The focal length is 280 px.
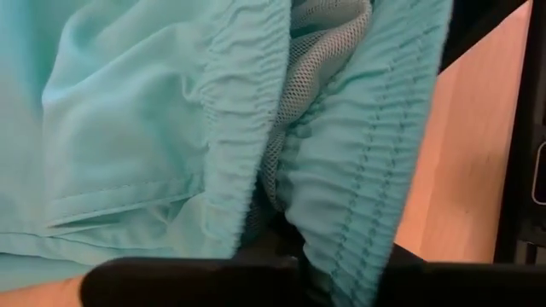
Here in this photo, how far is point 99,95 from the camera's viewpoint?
0.126m

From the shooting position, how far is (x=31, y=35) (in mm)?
146

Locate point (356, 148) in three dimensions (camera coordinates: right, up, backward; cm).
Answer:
(2.2, 0.2, -7.4)

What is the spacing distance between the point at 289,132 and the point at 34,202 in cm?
13.5

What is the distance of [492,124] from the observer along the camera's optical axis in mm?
192

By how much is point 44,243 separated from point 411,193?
8.09 inches

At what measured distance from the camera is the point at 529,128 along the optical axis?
0.622 feet

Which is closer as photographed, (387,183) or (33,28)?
(387,183)

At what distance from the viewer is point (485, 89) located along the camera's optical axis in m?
0.198

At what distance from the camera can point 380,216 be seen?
0.065 m

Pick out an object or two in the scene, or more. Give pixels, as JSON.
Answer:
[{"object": "grey mesh liner", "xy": [300, 90]}]

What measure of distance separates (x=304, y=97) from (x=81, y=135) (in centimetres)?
10.2

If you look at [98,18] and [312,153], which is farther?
[98,18]

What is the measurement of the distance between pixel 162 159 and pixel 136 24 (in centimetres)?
7.0

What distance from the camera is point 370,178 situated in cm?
7.0

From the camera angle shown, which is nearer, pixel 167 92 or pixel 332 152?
pixel 332 152

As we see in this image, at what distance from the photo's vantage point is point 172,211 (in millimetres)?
130

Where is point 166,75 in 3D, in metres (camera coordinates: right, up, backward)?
(-0.049, 0.037, -0.124)
